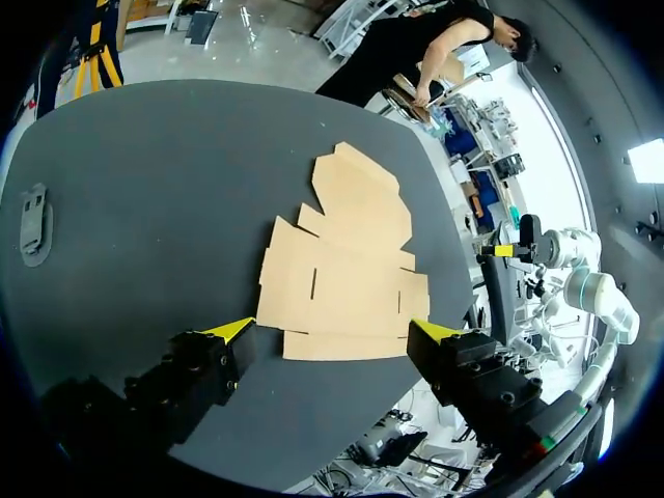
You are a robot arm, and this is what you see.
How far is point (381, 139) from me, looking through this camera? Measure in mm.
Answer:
530
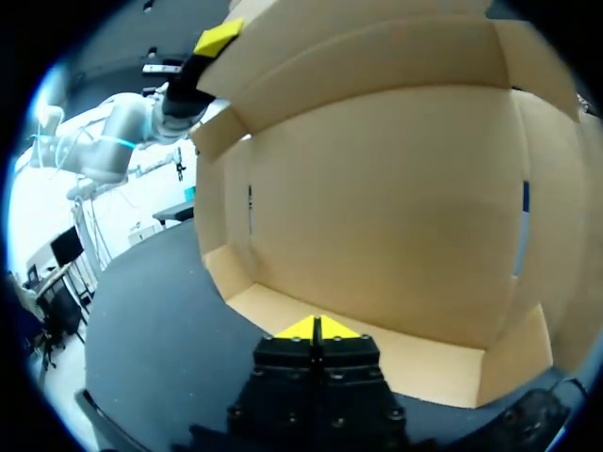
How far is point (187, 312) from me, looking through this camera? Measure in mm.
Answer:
142
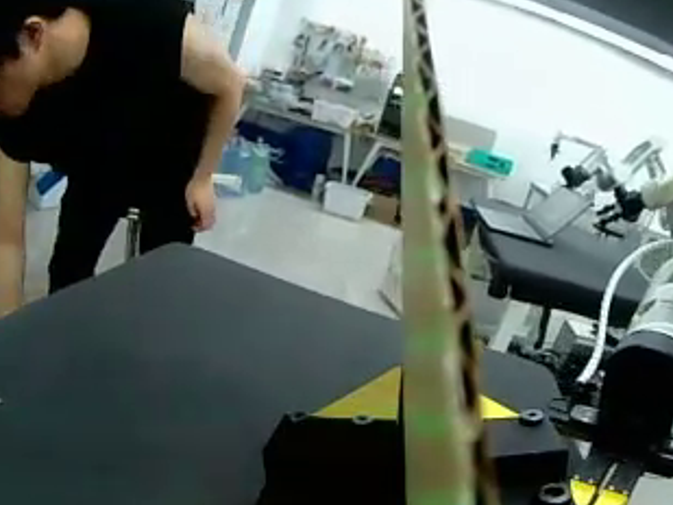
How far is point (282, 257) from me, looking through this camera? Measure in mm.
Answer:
2918
